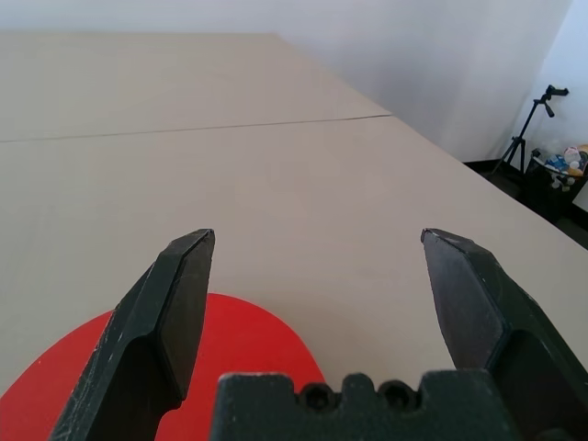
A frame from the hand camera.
The estimated depth of the point at column 161, row 367 from the camera is 3 inches.
The depth at the point at column 152, row 292 is 3 inches.
The camera sees the point at column 152, row 389 at a depth of 3 inches.
The z-distance from the camera to the point at column 145, row 410 is 3 inches.
From the viewpoint of this photo, the point at column 455, row 333 is 4 inches away.
